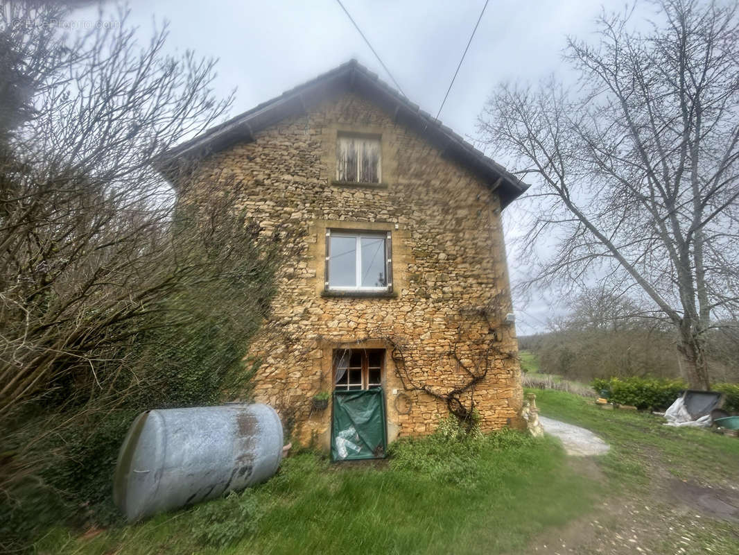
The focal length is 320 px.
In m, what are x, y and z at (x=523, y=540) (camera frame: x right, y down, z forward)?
(1.77, 3.02, 3.68)

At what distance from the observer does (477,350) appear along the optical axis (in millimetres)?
7000

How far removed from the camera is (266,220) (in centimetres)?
685

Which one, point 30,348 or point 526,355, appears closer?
point 30,348

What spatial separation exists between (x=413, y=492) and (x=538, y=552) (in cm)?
166

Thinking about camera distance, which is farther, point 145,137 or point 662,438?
point 662,438

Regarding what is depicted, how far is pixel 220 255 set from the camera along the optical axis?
473 centimetres

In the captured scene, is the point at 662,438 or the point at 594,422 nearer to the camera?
the point at 662,438

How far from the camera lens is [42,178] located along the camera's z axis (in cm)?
258

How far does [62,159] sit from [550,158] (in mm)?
13770

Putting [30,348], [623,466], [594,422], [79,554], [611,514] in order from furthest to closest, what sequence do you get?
1. [594,422]
2. [623,466]
3. [611,514]
4. [79,554]
5. [30,348]

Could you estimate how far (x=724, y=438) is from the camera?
26.5ft

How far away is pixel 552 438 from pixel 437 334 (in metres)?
3.61

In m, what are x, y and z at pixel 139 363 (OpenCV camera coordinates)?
(-2.92, 1.09, 4.06)

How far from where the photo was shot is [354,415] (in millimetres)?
6352

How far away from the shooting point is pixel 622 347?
1788 cm

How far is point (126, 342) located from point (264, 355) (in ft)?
8.58

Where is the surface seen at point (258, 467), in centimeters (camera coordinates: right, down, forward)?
(-150, 257, 431)

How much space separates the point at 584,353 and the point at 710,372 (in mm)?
6693

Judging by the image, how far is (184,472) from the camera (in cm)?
359

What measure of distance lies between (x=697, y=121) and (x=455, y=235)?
8338 mm

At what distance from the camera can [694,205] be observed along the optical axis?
29.7 feet

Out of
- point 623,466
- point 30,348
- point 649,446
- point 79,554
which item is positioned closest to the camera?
point 30,348
